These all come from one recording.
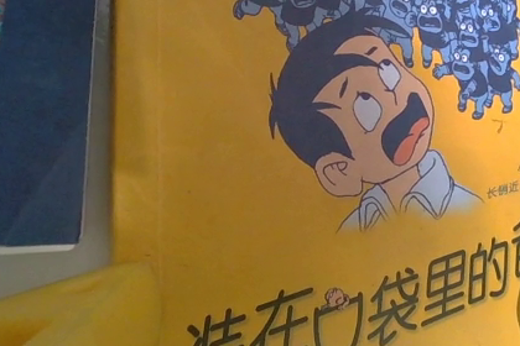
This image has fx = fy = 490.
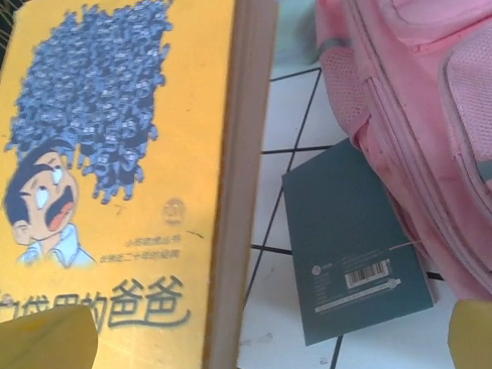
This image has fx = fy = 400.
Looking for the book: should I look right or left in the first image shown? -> Right.
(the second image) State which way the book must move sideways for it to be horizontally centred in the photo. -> Right.
